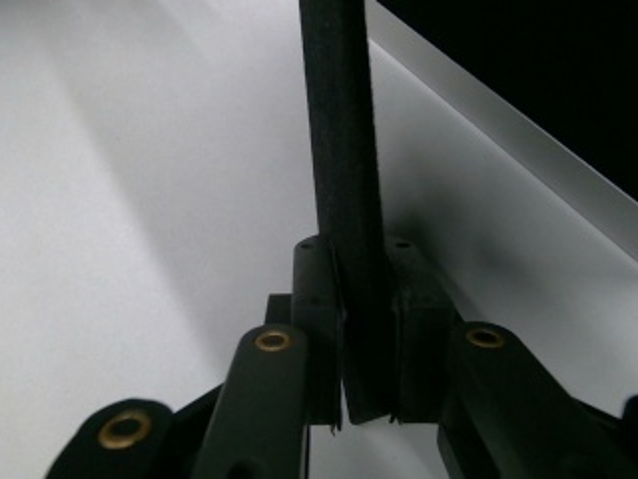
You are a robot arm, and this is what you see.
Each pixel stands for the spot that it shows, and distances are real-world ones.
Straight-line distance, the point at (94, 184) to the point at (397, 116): 113 millimeters.
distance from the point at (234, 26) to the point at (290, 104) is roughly 50 millimeters
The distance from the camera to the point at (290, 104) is 159 millimeters.
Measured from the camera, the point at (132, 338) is 135 millimeters away.
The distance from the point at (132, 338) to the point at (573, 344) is 128 millimeters.
